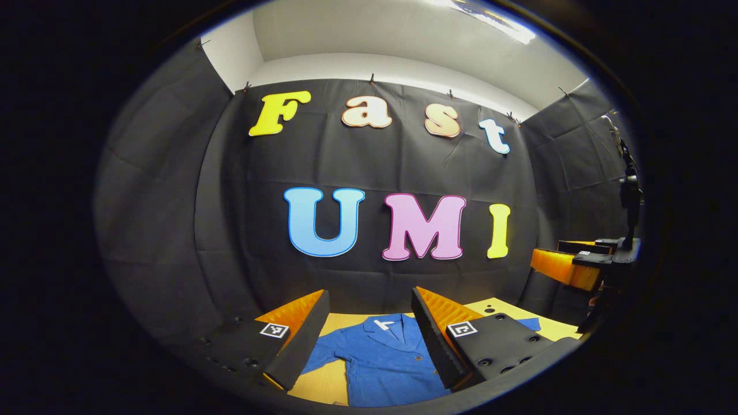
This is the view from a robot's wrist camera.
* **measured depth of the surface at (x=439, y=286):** 73.4 centimeters
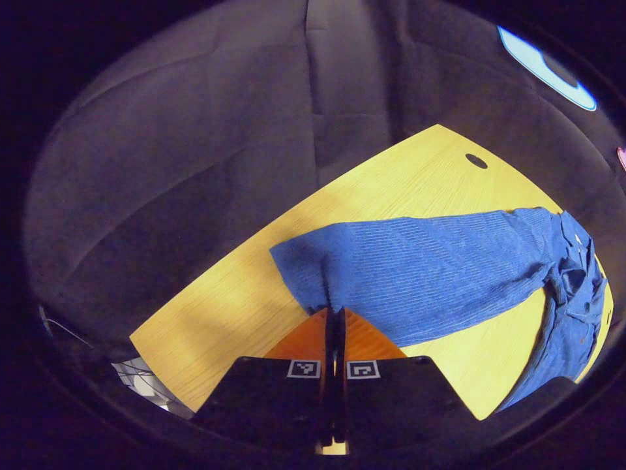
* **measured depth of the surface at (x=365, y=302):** 16.5 centimeters
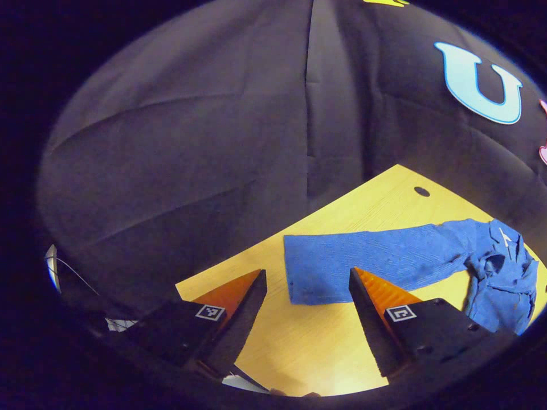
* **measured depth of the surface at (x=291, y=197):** 79.7 centimeters
